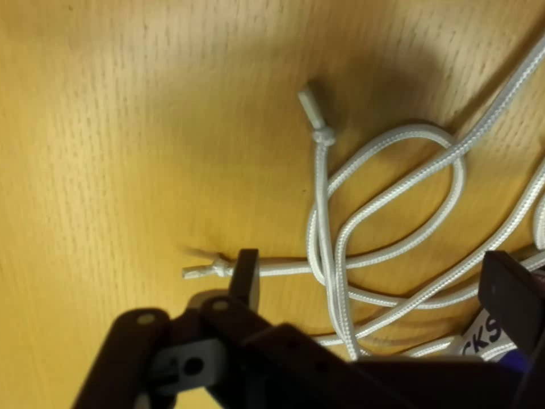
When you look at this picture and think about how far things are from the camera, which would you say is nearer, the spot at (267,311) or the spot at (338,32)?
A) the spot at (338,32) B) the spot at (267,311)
A) the spot at (338,32)
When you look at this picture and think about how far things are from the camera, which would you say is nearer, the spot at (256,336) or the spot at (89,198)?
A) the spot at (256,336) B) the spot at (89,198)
A) the spot at (256,336)
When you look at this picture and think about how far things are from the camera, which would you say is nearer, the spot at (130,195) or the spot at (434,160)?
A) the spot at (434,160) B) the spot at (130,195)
A) the spot at (434,160)
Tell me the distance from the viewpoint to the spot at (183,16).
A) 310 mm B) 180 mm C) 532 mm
B) 180 mm
